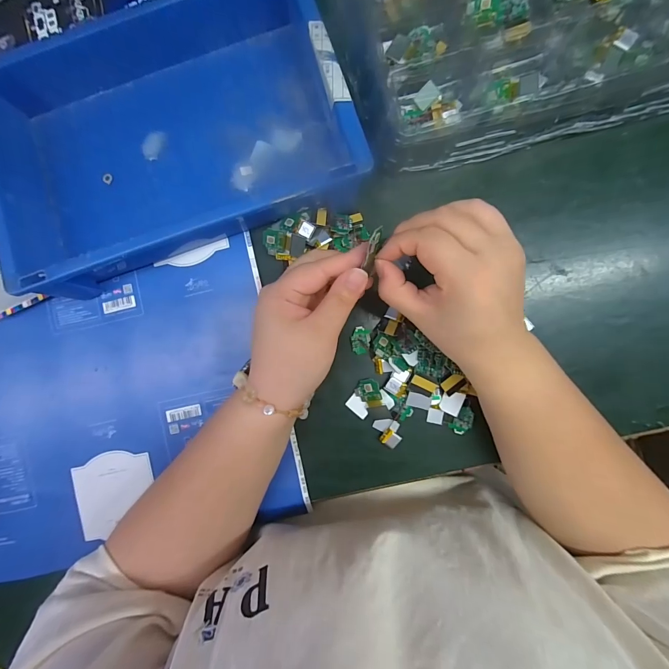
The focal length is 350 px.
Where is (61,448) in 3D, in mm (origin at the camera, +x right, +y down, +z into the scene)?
(-268, 109, 332)

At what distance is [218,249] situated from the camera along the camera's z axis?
1.050ft

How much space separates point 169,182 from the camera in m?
0.316

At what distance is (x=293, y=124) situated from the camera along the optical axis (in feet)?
1.011

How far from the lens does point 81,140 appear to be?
0.320m

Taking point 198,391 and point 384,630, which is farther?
point 198,391

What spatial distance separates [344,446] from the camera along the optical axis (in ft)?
1.076

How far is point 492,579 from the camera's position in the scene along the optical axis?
21.9cm

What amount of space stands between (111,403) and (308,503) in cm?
21.1

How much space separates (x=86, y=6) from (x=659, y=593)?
705 millimetres

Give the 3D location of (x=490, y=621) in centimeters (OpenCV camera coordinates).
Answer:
(8.0, 14.8, 19.6)

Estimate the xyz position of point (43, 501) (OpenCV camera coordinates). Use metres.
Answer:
(-0.285, 0.161, 0.335)

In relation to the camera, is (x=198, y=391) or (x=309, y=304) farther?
(x=198, y=391)

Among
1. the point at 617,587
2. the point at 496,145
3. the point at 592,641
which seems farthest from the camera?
the point at 496,145

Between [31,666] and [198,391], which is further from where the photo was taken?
[198,391]

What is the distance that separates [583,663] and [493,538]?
7.5 centimetres

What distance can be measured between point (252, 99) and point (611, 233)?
1.169 feet

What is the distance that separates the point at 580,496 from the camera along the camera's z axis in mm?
261

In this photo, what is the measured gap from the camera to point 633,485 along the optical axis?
0.266 m

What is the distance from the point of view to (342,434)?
329 mm

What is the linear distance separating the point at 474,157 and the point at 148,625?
42.6 centimetres

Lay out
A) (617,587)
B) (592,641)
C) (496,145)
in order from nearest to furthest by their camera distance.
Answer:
(592,641) < (617,587) < (496,145)

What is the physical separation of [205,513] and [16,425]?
0.239 metres
